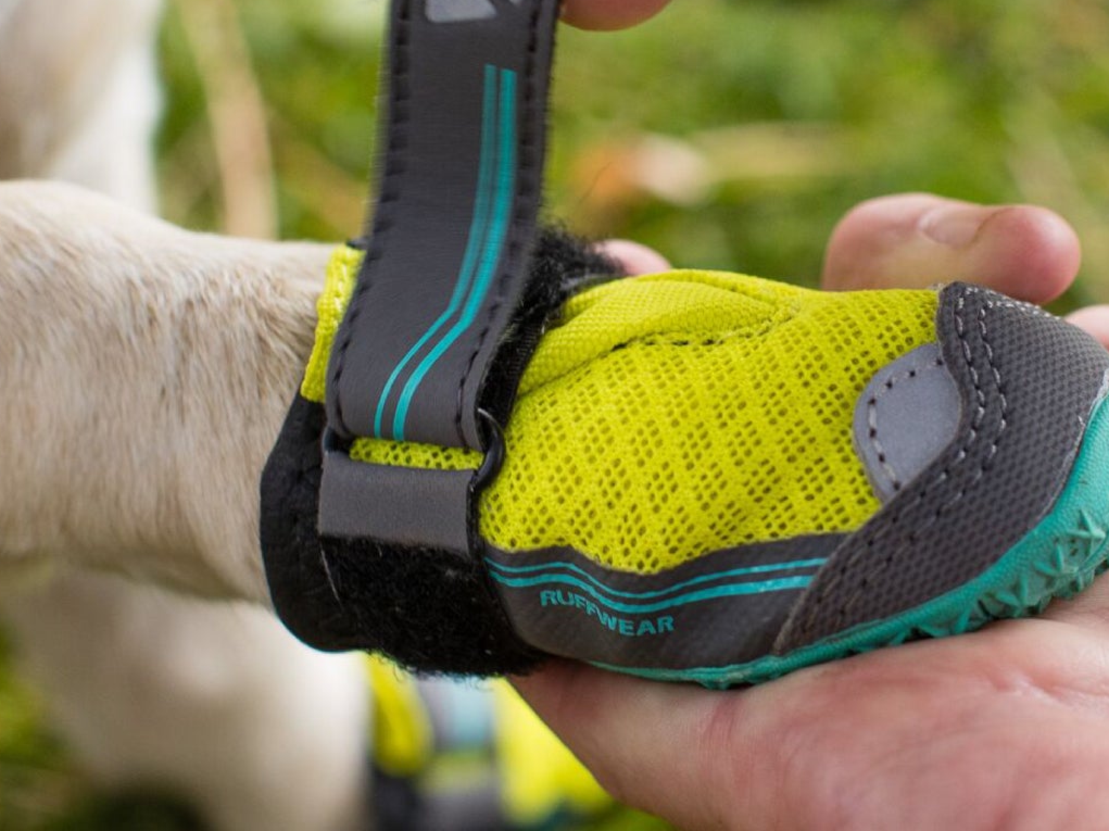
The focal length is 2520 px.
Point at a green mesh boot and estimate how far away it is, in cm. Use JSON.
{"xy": [656, 407], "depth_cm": 30.4}
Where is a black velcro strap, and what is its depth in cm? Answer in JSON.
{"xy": [404, 573], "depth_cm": 30.9}
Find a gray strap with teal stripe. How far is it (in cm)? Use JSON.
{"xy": [440, 222], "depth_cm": 32.1}
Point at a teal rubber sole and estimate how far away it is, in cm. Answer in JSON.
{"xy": [1021, 568], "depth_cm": 29.3}
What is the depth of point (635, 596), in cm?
29.6
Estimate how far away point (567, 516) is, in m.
0.300
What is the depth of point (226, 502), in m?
0.332
